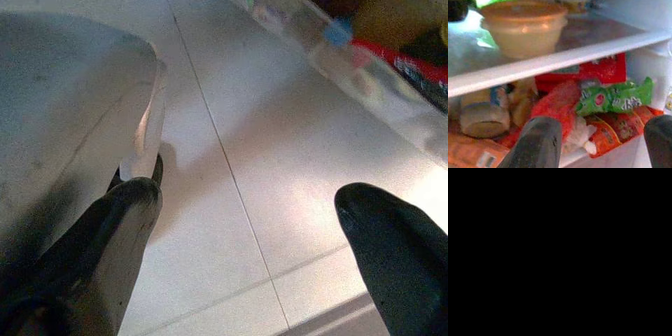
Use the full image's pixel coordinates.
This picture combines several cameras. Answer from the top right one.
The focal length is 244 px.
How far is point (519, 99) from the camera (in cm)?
44.4
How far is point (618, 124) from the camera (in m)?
0.505
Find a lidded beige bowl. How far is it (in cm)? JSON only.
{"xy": [524, 26], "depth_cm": 30.9}
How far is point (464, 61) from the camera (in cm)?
30.7
